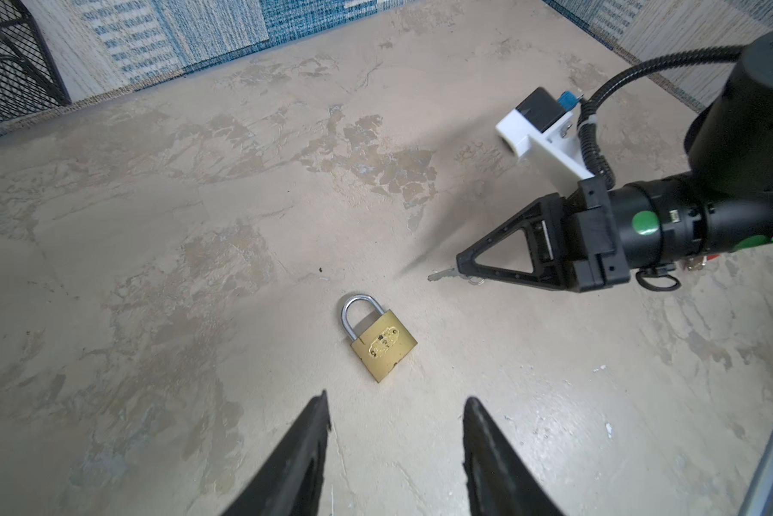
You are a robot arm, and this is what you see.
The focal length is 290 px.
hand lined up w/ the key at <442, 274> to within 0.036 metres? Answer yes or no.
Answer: No.
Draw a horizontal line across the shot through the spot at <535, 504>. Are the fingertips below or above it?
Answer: Above.
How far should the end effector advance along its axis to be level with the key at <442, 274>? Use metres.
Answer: 0.199
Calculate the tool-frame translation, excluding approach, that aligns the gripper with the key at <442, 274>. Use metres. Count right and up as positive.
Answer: [0.052, -0.071]
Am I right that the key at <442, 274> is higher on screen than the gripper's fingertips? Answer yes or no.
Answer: Yes.
